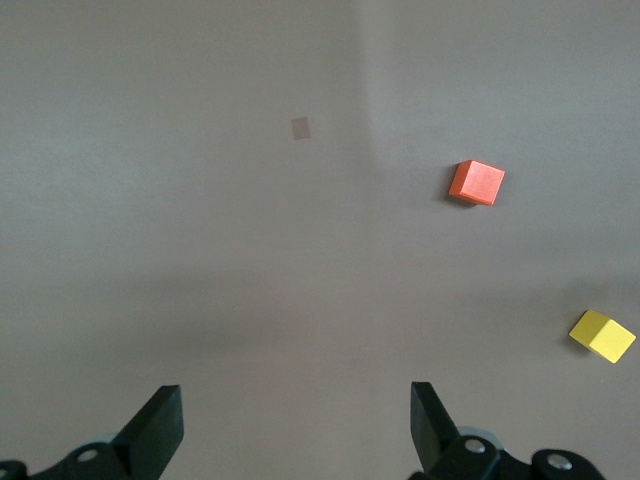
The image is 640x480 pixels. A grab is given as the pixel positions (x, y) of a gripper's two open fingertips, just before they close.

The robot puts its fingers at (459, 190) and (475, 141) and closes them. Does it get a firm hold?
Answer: No

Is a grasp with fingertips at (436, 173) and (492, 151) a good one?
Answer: No

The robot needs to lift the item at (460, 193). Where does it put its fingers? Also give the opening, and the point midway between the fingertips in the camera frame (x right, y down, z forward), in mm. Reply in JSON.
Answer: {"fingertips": [[458, 207], [483, 159]], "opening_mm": 73, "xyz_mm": [209, -86, 546]}

